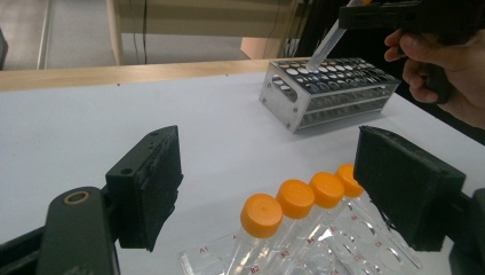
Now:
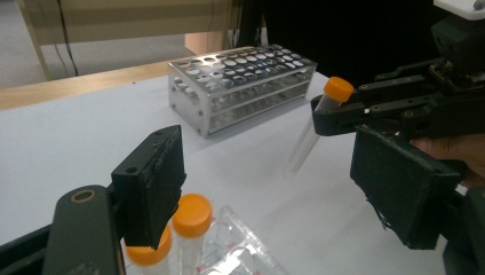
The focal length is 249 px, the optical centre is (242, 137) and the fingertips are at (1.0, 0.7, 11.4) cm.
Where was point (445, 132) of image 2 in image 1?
out of view
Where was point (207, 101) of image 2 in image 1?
[307, 99]
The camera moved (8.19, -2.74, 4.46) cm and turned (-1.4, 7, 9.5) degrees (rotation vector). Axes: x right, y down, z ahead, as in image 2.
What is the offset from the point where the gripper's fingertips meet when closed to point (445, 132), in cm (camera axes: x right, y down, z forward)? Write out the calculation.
Same point in image 1: out of view, so can't triangulate
Estimated depth ≈ 17.2 cm
Right of the camera ≈ 14.2 cm
Down from the camera ≈ -0.4 cm
From the fingertips = (right, down, depth) - fingertips = (14.2, -0.4, 17.2) - (1.0, 0.7, 11.4) = (13.2, -1.1, 5.8) cm
Would the fingertips close on that exact spot? no
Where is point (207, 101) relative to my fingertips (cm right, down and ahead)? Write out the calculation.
Same point in image 1: (307, 99)
Lens distortion: small
Without the rotation = (307, 99) rotated by (1.4, -7, -9.5) degrees = (268, 86)
Shift in x = 268 - 207 = 61 px
Pixels from centre = 268 - 242 = 26 px
Depth = (focal length * move right - pixels from centre * move ahead) / shift = (249 * 8.19 - 26 * 4.46) / 61 = (2039.31 - 115.96) / 61 = 1923.35 / 61 = 31.5 cm
Right of the camera = (x - centre x) * depth / focal length = (207 - 242) * 31.5 / 249 = -4.4 cm
Down from the camera = (y - centre y) * depth / focal length = (101 - 137) * 31.5 / 249 = -4.6 cm
From the fingertips = (right, down, depth) - fingertips = (-4.4, -4.6, 31.5) - (1.0, 0.7, 11.4) = (-5.4, -5.3, 20.1) cm
Would the fingertips close on that exact spot? no
